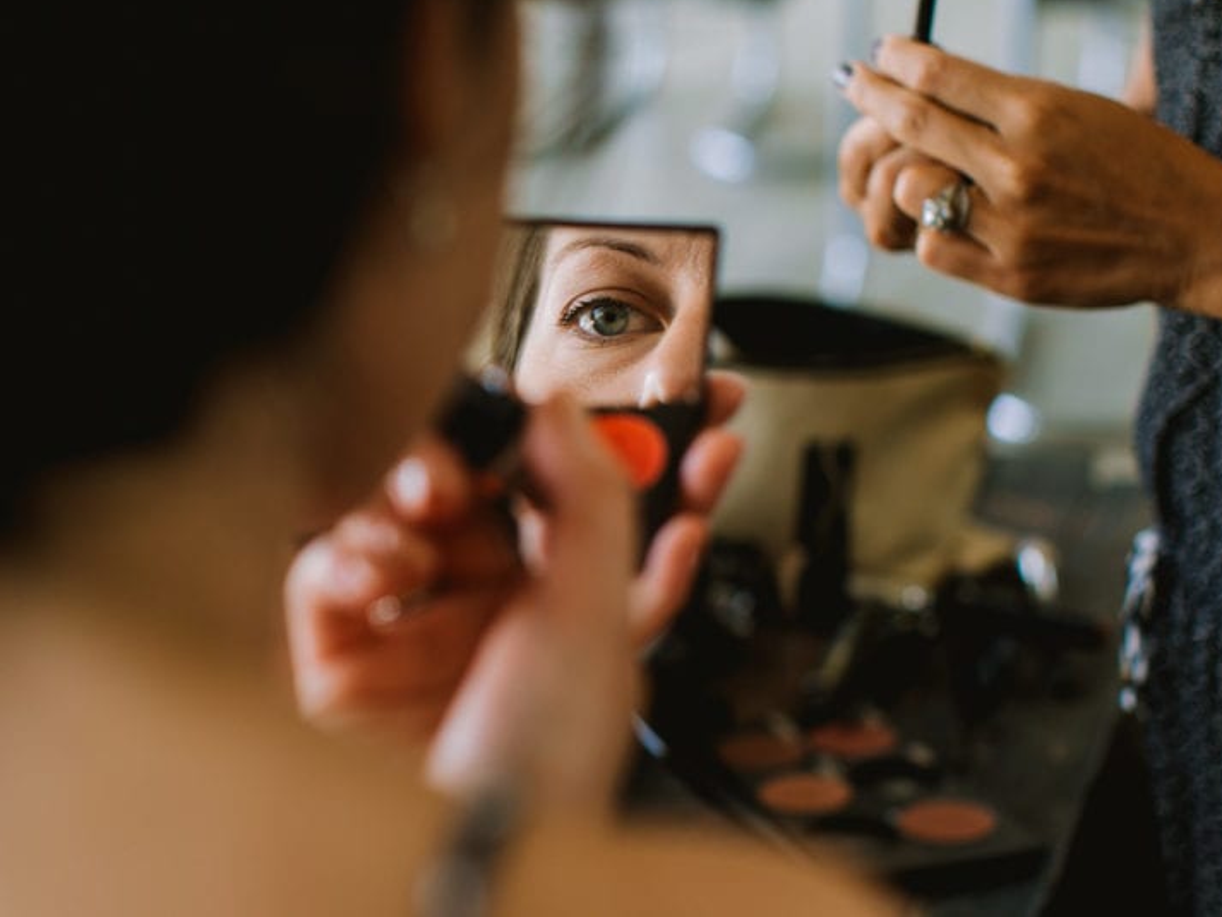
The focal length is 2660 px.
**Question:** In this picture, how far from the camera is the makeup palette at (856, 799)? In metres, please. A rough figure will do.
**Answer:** 1.15 metres

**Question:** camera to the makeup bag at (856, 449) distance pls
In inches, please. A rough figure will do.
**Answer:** 54 inches

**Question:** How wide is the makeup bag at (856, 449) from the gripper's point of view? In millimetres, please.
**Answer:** 173 millimetres

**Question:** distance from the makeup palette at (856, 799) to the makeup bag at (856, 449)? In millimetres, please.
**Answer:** 271 millimetres

